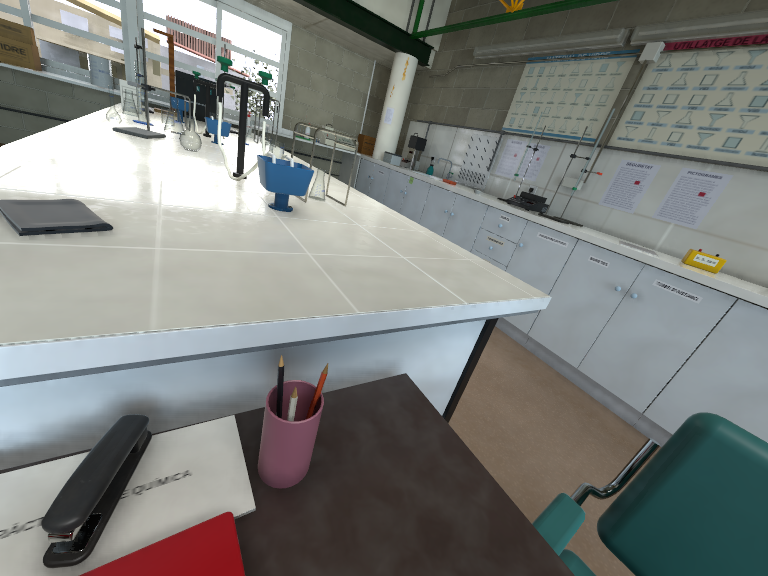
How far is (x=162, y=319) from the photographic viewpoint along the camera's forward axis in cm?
33.7

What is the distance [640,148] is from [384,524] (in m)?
2.980

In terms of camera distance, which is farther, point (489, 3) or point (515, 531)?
point (489, 3)

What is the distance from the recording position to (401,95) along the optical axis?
386.3cm

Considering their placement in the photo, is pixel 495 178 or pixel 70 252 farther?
pixel 495 178

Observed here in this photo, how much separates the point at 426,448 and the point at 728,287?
75.82 inches

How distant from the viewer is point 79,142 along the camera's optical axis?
3.193 ft

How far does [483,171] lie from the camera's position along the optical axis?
3.391m

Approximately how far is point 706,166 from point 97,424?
3.107 meters

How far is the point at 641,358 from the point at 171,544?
2.317 meters

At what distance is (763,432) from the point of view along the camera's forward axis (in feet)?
4.737

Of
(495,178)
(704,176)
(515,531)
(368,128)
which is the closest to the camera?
(515,531)

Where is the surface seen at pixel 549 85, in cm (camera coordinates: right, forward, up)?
(151.2, 278.4, 185.0)

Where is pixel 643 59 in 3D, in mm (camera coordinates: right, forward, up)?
(1862, 2186, 1639)

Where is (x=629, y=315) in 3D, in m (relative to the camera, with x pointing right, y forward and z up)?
(1.496, 1.857, -0.168)

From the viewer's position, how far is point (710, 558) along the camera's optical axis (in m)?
0.500

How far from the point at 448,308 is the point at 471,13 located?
4403 mm

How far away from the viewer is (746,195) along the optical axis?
72.94 inches

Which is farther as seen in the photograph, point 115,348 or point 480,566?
point 480,566

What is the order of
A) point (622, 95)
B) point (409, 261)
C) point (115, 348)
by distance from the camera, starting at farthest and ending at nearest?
point (622, 95) > point (409, 261) > point (115, 348)

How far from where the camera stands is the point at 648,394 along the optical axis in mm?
1793

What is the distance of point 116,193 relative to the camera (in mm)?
649

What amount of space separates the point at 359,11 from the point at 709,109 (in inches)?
128.45
